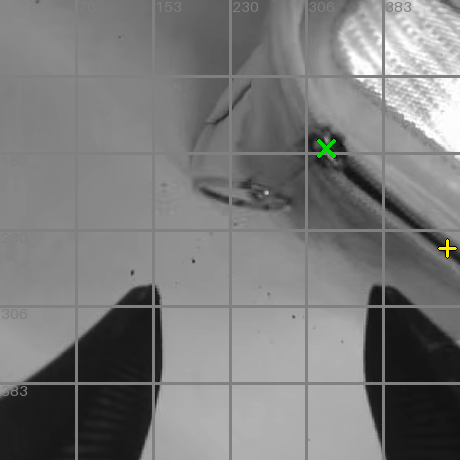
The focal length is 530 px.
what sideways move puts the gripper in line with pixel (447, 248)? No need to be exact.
Right: 0.05 m
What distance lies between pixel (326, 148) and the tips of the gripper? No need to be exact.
0.05 m
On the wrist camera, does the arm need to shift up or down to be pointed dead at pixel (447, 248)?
Up
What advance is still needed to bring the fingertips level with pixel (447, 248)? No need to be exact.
0.02 m
